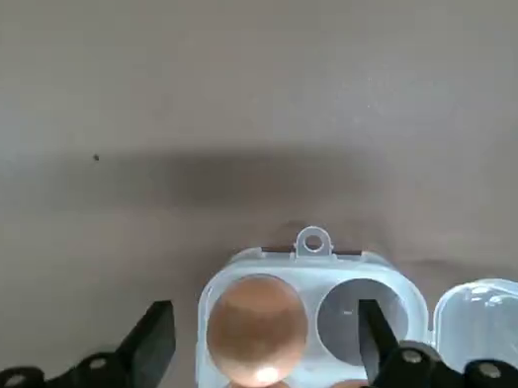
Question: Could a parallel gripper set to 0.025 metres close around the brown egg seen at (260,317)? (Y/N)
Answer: N

